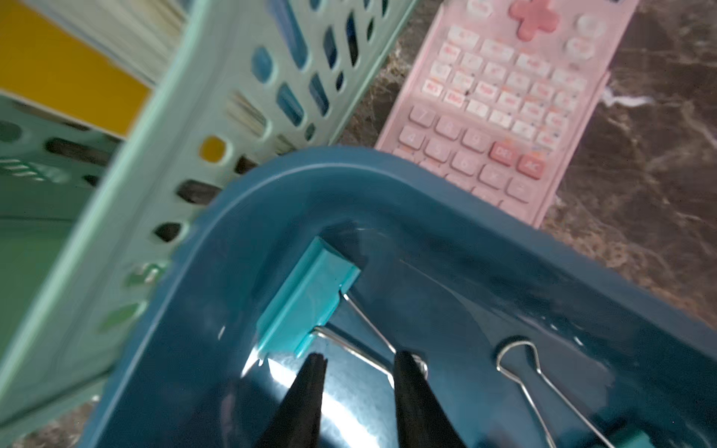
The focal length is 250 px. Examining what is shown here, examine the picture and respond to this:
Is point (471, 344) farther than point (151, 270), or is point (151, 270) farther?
point (471, 344)

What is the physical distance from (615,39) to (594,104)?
0.029 meters

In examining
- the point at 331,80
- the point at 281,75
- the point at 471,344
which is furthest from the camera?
the point at 471,344

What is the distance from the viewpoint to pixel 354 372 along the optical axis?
0.416 feet

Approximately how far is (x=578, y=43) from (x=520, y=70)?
0.027 meters

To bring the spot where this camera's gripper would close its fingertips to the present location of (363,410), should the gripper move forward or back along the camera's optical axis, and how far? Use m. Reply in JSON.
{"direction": "forward", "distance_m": 0.030}

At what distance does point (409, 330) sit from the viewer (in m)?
0.125

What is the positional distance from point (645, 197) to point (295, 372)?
0.188m

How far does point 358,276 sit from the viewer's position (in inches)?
5.04

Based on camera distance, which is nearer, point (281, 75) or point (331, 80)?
point (281, 75)

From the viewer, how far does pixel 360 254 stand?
0.128 m

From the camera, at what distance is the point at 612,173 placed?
0.397 ft

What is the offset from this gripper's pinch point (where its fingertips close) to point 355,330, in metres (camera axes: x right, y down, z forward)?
(-0.001, 0.000, 0.032)

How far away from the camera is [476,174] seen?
11.2 centimetres

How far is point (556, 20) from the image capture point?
0.368 ft

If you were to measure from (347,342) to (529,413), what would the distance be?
0.299 feet

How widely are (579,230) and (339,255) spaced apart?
0.117m

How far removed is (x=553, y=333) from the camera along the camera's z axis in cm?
11.9

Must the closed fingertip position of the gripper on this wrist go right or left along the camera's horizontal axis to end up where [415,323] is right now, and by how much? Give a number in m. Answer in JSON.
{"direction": "right", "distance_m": 0.029}

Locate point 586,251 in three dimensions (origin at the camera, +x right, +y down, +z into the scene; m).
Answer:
(0.111, 0.012, 0.121)

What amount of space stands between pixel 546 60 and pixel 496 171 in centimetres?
5.2

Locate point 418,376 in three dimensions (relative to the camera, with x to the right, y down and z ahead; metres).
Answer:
(0.020, 0.045, 0.079)

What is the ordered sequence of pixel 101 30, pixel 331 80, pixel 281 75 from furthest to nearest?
1. pixel 331 80
2. pixel 281 75
3. pixel 101 30

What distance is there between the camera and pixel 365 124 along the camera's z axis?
0.134 meters

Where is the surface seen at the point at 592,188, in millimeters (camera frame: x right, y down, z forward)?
(115, -16, 122)

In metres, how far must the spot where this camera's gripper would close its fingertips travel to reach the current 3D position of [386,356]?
0.035

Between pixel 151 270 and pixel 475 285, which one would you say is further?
pixel 475 285
